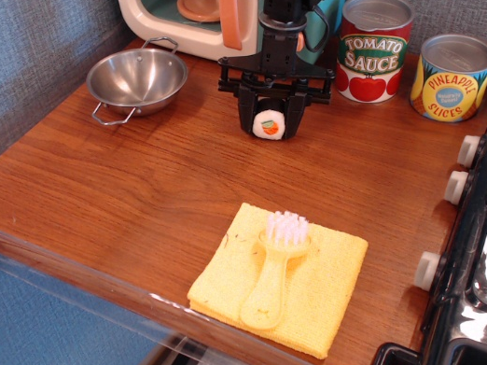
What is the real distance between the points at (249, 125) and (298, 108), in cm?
4.9
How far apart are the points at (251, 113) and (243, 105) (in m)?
0.011
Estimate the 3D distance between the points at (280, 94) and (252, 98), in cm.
2.6
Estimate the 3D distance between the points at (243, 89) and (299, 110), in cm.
5.3
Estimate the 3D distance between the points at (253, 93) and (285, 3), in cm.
8.5
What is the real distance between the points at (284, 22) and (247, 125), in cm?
10.4
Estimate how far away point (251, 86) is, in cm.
50.0
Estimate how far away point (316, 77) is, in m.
0.486
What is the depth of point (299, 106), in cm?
49.9
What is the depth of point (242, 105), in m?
0.508
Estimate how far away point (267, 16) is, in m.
0.457
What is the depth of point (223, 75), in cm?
50.4
